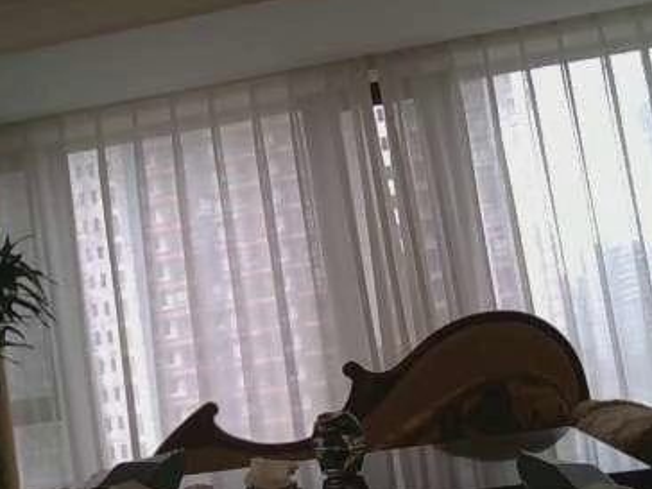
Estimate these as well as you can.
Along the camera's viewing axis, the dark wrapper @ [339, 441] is 106 cm out.
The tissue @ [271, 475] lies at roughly 106 cm from the camera.
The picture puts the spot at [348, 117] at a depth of 327 cm.
